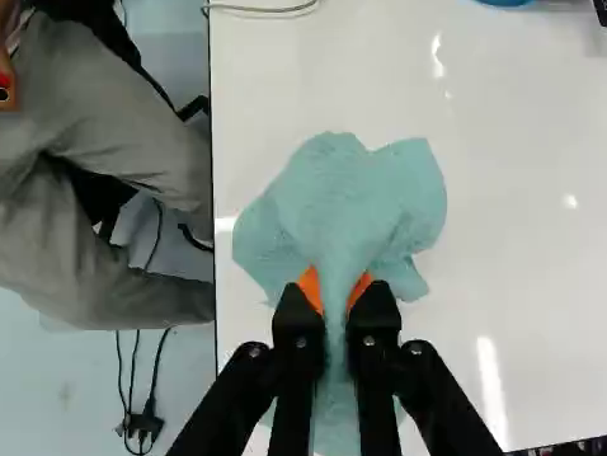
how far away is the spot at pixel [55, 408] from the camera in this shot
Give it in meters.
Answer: 1.083
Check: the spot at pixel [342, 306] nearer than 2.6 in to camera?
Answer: No.
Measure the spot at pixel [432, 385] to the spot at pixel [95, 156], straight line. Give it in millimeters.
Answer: 663
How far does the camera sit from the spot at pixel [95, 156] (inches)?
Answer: 23.0
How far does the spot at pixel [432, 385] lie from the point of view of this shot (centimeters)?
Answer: 10.5
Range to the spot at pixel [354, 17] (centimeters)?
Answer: 36.8
